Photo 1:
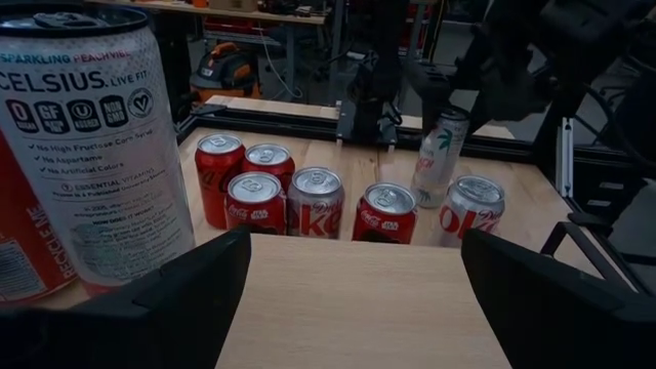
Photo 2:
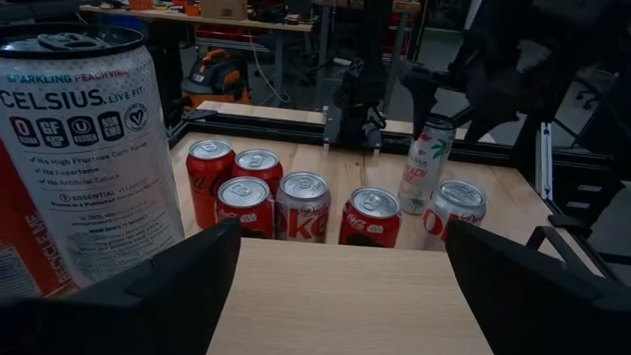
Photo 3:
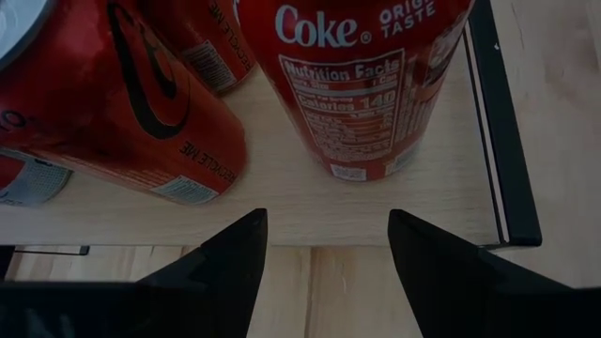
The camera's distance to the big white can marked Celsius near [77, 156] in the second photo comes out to 11.7 centimeters.
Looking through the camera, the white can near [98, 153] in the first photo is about 11.9 centimeters away.
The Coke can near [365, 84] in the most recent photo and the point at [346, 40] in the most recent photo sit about 1.6 centimeters from each other.
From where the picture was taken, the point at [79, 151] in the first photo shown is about 11.6 centimeters away.
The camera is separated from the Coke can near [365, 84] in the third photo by 7.8 centimeters.
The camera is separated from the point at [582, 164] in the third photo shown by 27.9 centimeters.
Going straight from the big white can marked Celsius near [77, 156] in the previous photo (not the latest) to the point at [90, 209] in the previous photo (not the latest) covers 2.5 centimeters.
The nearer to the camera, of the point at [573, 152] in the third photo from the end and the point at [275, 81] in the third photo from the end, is the point at [573, 152] in the third photo from the end.
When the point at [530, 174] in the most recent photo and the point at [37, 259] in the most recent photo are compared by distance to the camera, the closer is the point at [530, 174] in the most recent photo.
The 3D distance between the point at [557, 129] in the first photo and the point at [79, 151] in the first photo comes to 74.1 centimeters.
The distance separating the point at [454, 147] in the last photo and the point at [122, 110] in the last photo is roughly 15.6 centimeters.
